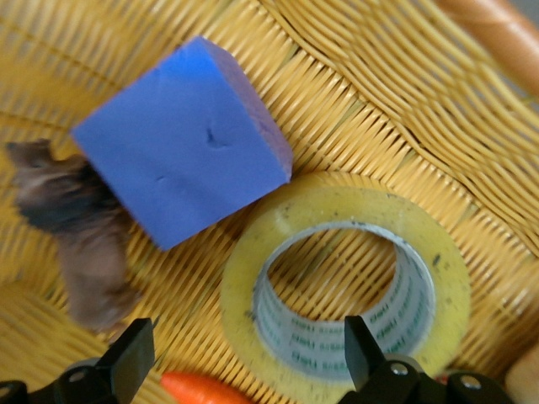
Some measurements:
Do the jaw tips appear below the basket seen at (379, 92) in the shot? Yes.
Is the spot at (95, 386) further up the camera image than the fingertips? No.
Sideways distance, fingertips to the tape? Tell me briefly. Something like 23mm right.
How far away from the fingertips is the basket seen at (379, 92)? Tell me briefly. 129mm from the fingertips.
